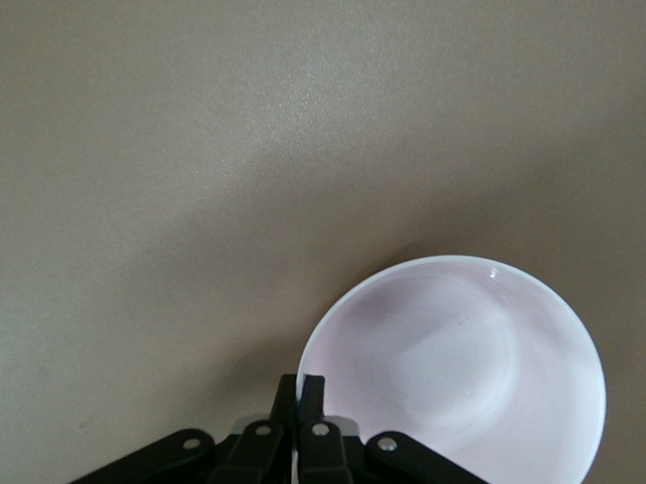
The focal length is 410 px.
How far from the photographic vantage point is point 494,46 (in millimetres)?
157

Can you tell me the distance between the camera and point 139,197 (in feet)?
0.559

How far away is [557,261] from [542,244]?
0.43 inches

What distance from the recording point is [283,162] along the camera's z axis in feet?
0.547

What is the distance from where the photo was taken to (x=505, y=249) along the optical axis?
6.89 inches

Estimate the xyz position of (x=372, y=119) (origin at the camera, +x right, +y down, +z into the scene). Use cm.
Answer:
(2.0, -4.9, 16.3)

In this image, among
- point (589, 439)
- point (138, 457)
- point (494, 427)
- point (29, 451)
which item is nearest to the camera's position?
point (138, 457)

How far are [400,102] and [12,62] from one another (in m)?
0.154

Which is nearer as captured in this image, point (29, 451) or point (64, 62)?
point (64, 62)

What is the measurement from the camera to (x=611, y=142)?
0.541 ft

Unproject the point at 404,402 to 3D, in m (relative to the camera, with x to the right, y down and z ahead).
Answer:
(0.037, 0.073, 0.183)

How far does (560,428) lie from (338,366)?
9.0cm

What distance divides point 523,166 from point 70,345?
0.707 ft

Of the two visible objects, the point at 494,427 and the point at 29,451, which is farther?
the point at 29,451

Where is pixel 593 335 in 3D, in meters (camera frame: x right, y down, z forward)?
(0.125, 0.043, 0.184)

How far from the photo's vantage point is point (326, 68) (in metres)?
0.159

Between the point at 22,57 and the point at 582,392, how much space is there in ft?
0.824

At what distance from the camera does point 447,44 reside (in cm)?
15.7

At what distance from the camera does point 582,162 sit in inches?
6.56

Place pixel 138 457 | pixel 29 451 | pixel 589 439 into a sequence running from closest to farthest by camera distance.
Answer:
pixel 138 457, pixel 589 439, pixel 29 451

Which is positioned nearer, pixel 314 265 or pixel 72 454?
pixel 314 265

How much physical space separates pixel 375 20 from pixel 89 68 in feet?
0.373

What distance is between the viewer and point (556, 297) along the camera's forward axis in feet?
0.471
